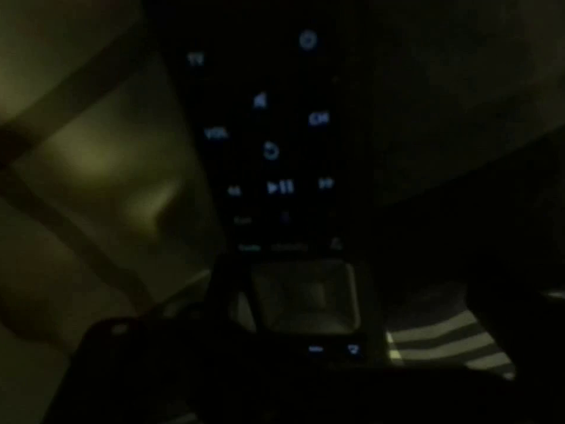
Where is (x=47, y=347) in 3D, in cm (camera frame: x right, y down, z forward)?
(-8.7, 5.0, 15.7)

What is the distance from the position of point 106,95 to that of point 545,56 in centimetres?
11.8

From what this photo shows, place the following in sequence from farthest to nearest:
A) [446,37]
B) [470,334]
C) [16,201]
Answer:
[470,334], [16,201], [446,37]

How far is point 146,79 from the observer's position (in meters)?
0.12

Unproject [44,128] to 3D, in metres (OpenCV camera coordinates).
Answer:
(-0.069, -0.024, 0.124)

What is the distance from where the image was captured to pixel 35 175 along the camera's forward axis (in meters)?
0.13

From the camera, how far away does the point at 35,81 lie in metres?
0.12

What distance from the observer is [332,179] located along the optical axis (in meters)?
0.11

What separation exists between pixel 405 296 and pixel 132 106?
0.391 feet

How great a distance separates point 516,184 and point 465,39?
5.1 centimetres

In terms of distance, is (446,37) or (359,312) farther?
(359,312)

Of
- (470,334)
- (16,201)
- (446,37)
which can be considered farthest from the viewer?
(470,334)

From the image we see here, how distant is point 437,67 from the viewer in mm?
117

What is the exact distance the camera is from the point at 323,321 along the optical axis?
0.468ft

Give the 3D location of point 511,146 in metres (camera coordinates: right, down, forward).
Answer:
(0.068, -0.019, 0.131)

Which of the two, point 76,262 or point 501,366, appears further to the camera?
point 501,366

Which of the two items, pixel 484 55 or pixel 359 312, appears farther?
pixel 359 312

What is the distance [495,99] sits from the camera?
122 mm

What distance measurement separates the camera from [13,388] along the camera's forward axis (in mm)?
130

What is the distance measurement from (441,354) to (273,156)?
130 mm

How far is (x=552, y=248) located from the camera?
15.3 cm

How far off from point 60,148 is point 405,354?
0.16m

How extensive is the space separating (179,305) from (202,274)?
2.1 centimetres
